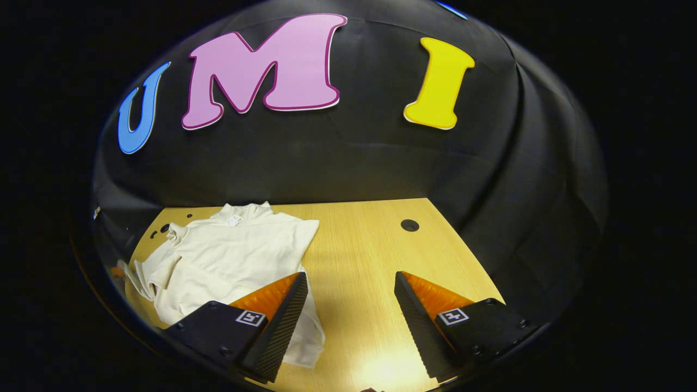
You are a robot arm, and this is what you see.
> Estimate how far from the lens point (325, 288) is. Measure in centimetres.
30.2cm
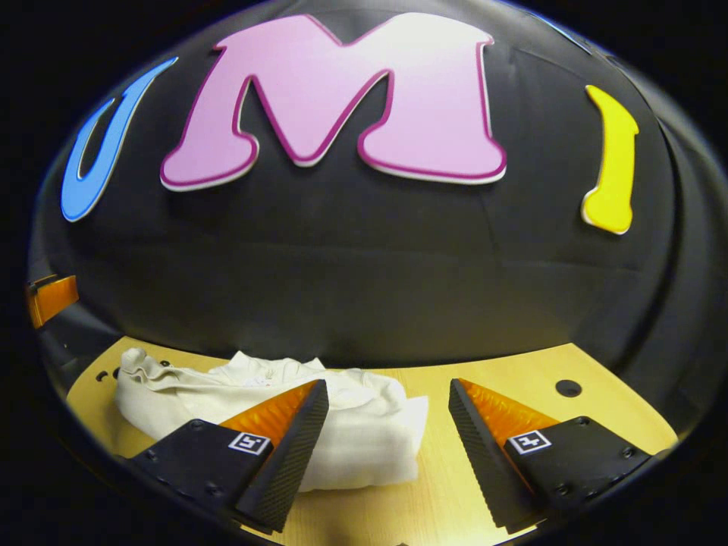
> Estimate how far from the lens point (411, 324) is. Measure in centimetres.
33.3cm
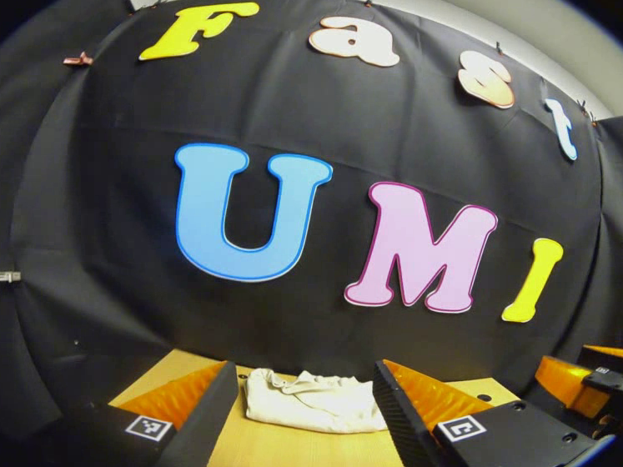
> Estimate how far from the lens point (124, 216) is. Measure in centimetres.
54.6cm
